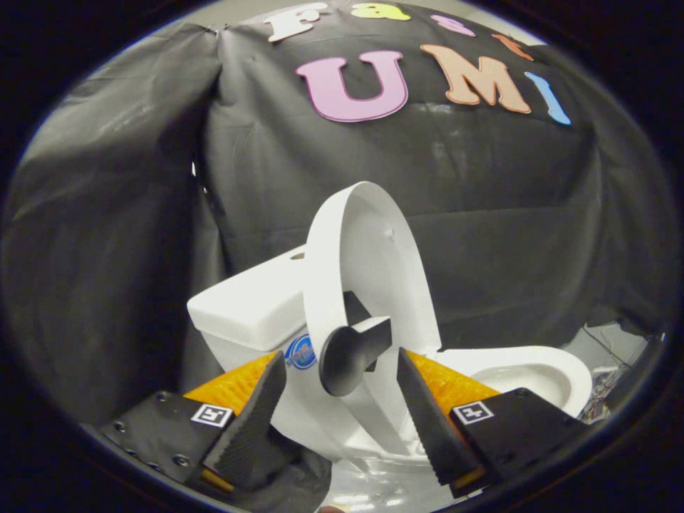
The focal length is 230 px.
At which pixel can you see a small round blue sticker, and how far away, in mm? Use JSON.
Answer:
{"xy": [300, 352], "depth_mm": 182}

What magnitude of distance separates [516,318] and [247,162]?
1.03m

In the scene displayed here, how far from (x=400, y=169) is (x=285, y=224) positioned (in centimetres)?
34.5

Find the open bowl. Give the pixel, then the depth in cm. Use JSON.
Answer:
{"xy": [526, 374], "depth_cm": 30.0}

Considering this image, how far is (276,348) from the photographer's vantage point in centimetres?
16.0

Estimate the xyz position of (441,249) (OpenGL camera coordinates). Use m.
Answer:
(0.271, 0.023, -0.598)

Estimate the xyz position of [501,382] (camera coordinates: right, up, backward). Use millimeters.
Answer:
(326, -292, -324)

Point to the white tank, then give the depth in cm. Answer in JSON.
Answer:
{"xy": [248, 310], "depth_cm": 15.8}

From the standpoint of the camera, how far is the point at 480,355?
37.8cm

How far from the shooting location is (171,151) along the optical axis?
1.325ft

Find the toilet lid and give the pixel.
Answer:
(376, 263)

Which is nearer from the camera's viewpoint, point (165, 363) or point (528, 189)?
point (165, 363)

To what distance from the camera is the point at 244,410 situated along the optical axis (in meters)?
0.07

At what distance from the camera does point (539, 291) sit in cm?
59.4

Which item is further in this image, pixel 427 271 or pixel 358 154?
pixel 427 271

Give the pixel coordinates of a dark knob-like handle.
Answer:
(351, 353)

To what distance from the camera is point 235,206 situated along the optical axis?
586 mm

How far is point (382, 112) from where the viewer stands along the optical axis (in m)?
0.50

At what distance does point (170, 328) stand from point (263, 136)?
0.60m

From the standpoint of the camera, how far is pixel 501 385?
0.32 m

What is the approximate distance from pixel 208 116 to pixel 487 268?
102.8 centimetres

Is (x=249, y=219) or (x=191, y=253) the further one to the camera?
(x=249, y=219)
